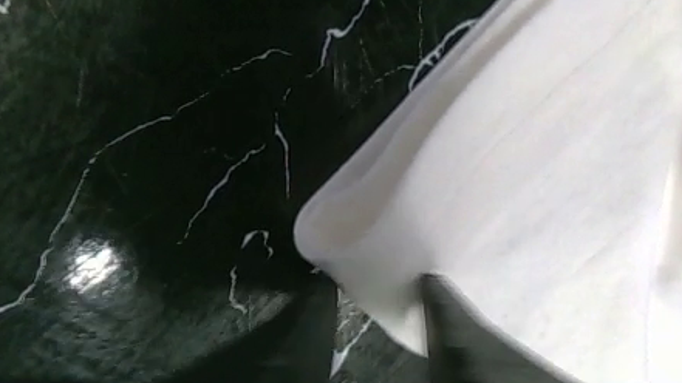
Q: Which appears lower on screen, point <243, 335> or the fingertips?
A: point <243, 335>
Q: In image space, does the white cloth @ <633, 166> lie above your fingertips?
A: yes
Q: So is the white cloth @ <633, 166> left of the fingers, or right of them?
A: right
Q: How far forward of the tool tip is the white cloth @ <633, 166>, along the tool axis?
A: 4 cm
